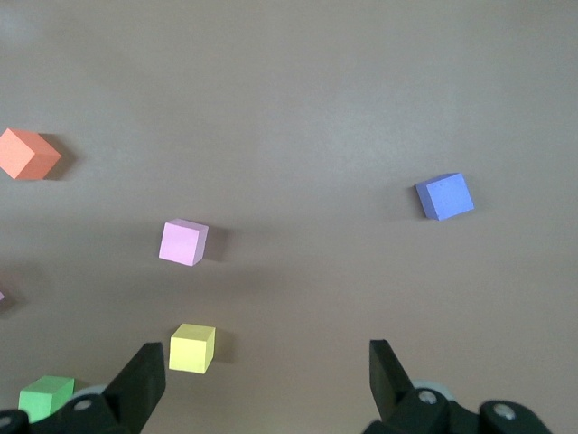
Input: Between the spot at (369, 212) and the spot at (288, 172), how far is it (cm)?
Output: 16 centimeters.
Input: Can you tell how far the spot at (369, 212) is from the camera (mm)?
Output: 617 millimeters.
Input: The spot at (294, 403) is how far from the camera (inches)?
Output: 26 inches.
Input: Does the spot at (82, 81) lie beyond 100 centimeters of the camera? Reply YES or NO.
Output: NO.
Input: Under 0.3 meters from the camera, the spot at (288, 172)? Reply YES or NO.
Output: NO.
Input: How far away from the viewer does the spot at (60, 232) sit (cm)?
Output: 65 centimeters.
